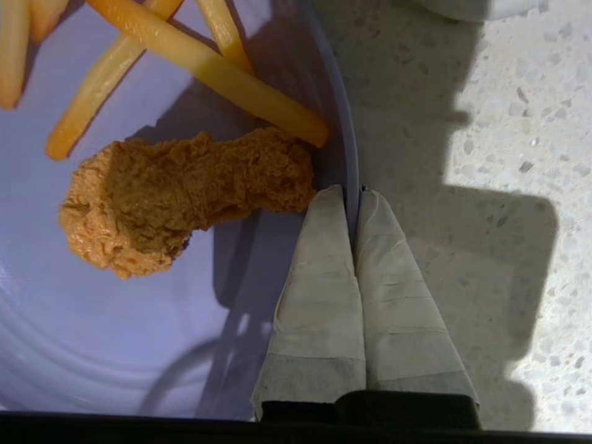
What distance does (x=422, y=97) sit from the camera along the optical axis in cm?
12.9

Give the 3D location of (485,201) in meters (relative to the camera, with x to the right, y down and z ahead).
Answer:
(0.062, -0.007, 0.130)

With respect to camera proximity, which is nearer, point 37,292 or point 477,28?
point 477,28

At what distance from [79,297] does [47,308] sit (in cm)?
1.5

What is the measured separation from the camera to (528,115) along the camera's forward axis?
0.403ft

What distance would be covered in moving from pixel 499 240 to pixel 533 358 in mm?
45

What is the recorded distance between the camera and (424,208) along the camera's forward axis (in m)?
0.14

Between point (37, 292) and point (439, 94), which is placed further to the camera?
point (37, 292)

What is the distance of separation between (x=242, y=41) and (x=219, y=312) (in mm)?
103

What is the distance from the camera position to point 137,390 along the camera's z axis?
0.576 ft

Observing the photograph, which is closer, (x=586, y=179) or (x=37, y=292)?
(x=586, y=179)

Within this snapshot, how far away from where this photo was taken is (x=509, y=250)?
0.13 m

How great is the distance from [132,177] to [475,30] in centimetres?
11.9

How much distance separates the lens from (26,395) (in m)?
0.17

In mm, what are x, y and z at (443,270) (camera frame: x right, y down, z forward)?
(51, 17, 138)

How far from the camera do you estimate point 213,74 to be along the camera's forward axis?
13.5 centimetres

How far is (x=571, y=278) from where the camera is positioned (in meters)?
0.13
